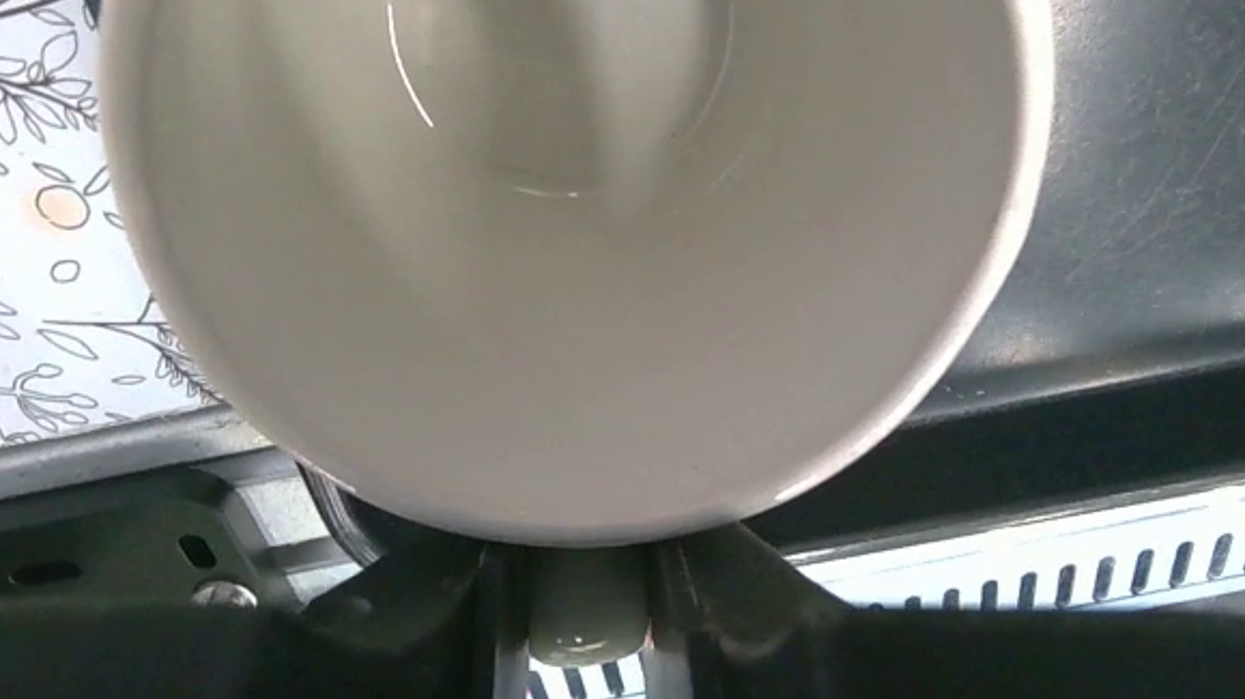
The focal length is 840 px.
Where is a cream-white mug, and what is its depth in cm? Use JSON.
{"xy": [575, 168], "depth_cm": 13.7}
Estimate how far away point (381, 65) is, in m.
0.121
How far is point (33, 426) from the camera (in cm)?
17.9
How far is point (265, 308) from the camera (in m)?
0.093
